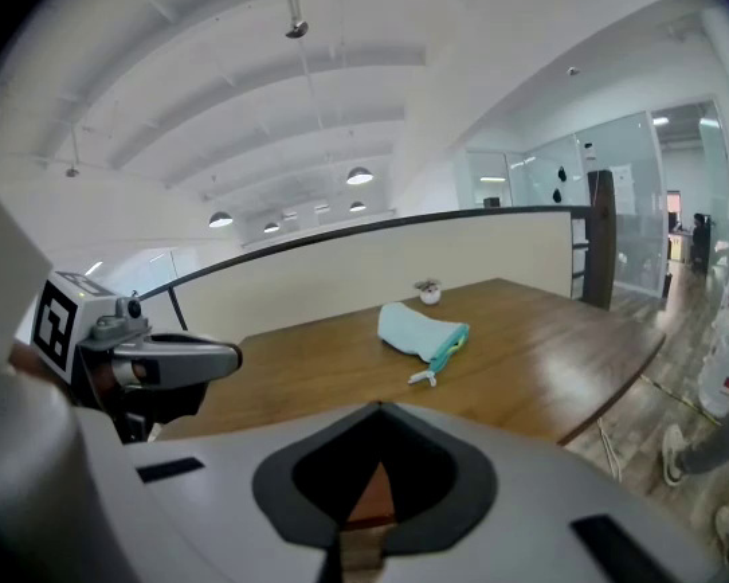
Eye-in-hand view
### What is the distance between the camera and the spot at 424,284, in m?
Around 0.60 m

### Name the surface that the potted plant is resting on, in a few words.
A brown wooden table

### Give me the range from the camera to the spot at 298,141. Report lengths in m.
Around 3.55 m

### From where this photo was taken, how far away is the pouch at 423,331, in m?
Around 0.37 m

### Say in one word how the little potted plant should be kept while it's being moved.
Upright

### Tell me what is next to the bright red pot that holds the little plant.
The little plant's pot is white, not red, and a light teal fabric item lies near it.

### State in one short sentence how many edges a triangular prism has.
A triangular prism has nine edges.

